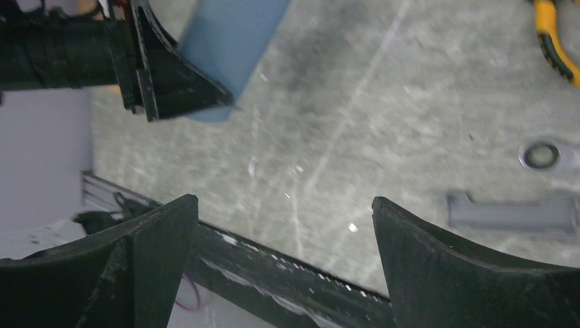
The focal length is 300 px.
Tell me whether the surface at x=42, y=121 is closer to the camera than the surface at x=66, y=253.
No.

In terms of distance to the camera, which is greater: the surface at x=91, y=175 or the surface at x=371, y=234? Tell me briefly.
That's the surface at x=91, y=175.

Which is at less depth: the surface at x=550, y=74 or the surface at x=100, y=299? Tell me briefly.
The surface at x=100, y=299, I think.

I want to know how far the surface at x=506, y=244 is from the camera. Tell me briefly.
Around 298 millimeters.

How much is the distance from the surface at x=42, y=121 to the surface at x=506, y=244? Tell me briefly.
889 millimeters

